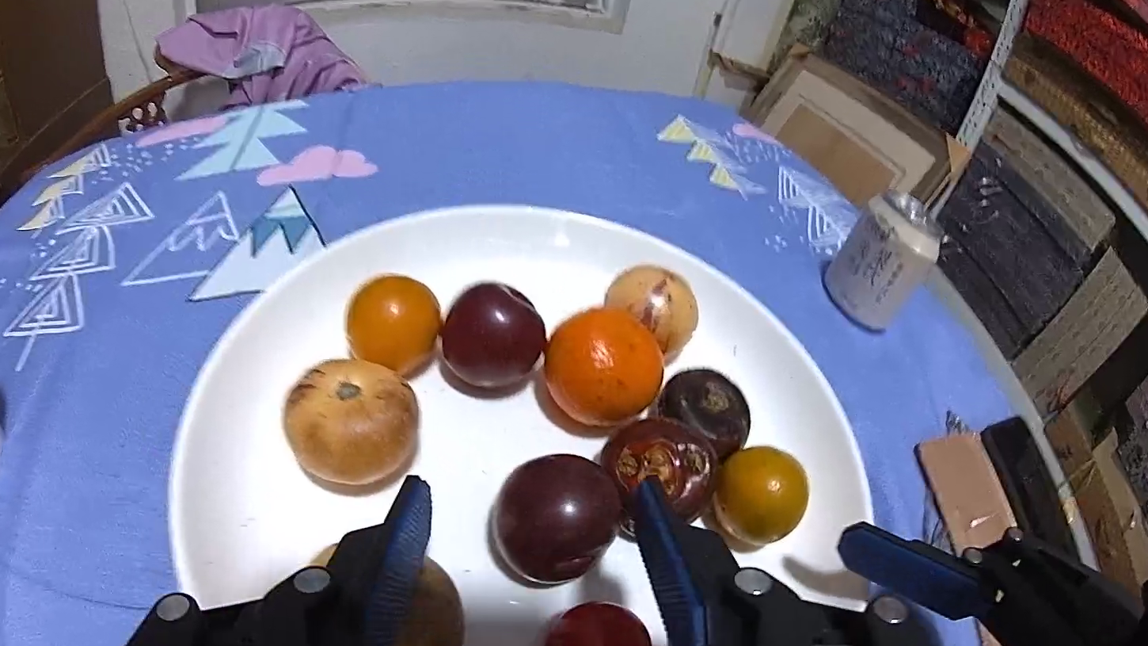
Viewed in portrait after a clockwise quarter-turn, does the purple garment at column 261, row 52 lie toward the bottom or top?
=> top
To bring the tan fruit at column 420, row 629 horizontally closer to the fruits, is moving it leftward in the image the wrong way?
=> yes
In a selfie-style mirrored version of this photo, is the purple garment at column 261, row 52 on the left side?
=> no
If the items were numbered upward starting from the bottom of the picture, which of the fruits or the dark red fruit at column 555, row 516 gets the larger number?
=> the fruits
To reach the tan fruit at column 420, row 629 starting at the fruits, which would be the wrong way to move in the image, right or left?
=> right
